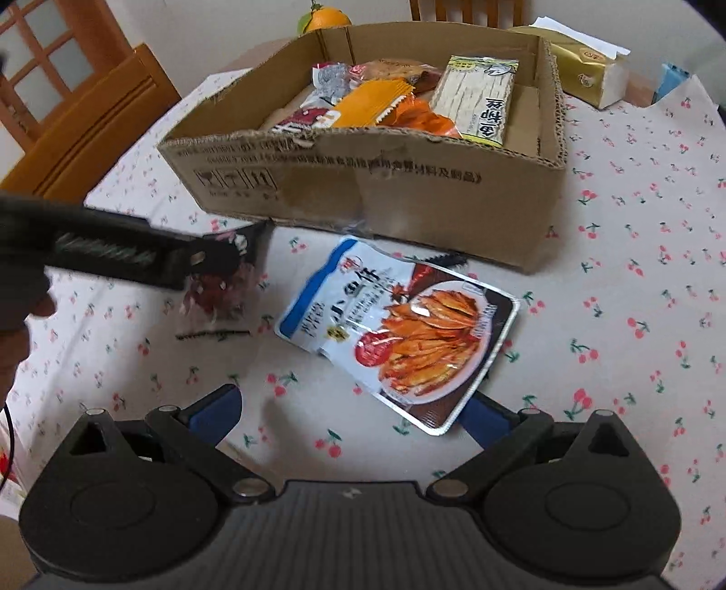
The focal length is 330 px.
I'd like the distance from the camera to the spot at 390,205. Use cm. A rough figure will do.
17 centimetres
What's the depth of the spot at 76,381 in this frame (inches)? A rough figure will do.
8 inches
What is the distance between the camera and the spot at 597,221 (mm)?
182 millimetres
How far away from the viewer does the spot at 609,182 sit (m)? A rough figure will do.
0.20 metres
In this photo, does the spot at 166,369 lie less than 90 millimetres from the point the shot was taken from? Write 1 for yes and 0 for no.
0
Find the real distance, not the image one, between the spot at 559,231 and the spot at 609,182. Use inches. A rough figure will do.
3 inches
